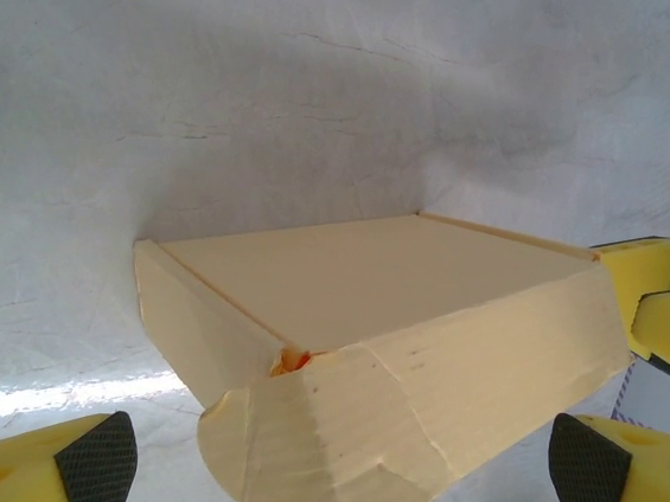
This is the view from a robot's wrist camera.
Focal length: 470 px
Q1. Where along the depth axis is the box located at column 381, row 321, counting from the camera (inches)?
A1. Approximately 4.5 inches.

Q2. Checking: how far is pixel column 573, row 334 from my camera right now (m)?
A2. The depth is 0.161 meters.

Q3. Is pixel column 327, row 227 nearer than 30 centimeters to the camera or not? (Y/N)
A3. Y

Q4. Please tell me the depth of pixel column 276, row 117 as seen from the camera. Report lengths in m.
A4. The depth is 0.193 meters.

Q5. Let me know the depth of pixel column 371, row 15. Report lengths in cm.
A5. 20.9 centimeters, roughly.

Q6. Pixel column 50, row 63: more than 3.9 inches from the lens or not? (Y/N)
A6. Y

